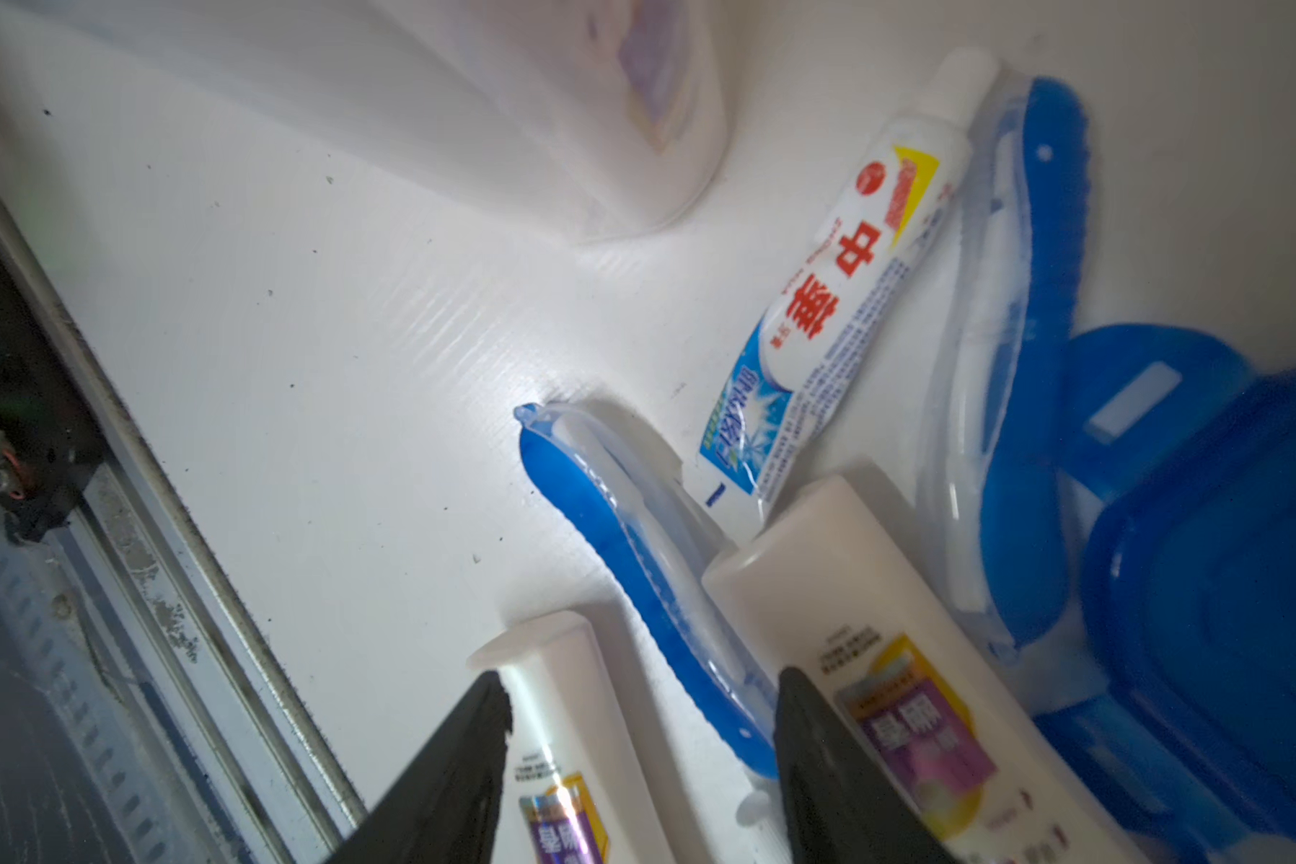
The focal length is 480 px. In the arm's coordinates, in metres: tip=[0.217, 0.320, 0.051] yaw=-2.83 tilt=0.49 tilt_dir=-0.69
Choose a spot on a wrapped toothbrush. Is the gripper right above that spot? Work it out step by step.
Wrapped toothbrush: pixel (626, 526)
Spot straight below the gripper: (666, 630)
Offset right in the image ≈ -0.010 m
Offset up in the image ≈ 0.024 m
Image right, in the arm's axes = (cos(yaw), sin(yaw)) = (cos(-2.83), sin(-2.83)) = (-0.952, -0.307)
Image up, in the arm's axes = (-sin(yaw), cos(yaw)) = (0.307, -0.952)
Move = offset right × image right + offset up × image up = -0.010 × (-0.952, -0.307) + 0.024 × (0.307, -0.952) = (0.017, -0.020) m
New position = tip + move = (0.217, 0.320) + (0.017, -0.020) = (0.234, 0.300) m
Length of the move = √(0.017² + (-0.020)²) = 0.026 m
Lined up (within 0.02 m)? 0.026 ≥ 0.02, so no
